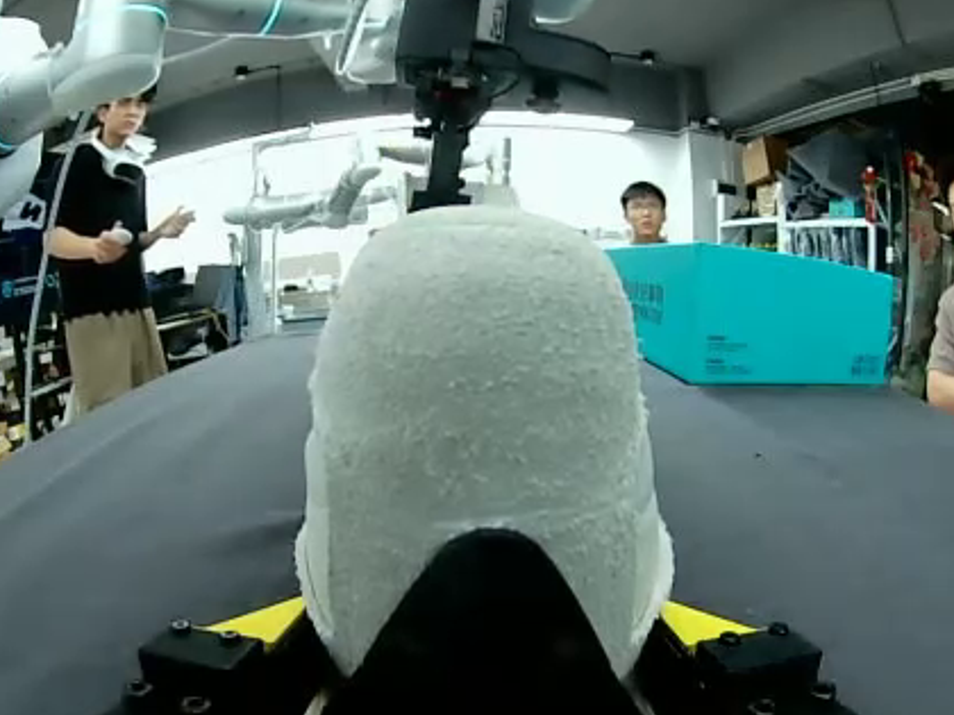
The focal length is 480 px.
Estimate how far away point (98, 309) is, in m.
1.126
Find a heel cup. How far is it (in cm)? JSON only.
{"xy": [482, 418], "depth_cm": 7.1}
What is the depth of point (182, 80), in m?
3.376
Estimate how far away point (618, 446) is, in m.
0.077
